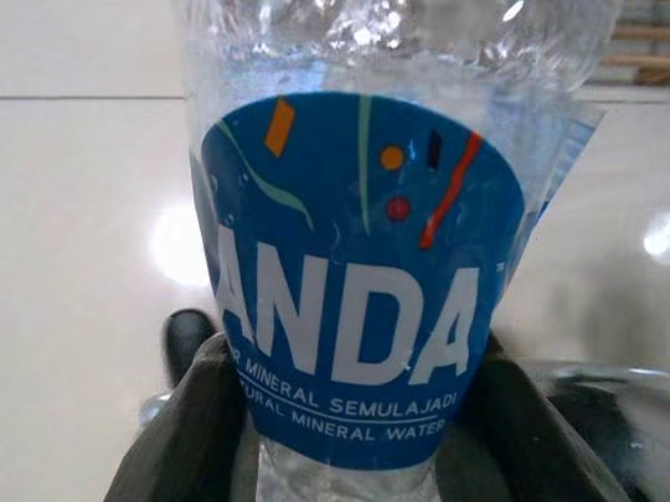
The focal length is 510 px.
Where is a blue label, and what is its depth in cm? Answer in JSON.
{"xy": [338, 291], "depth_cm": 5.7}
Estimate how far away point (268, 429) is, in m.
0.071
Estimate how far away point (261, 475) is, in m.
0.081
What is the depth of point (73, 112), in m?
0.595
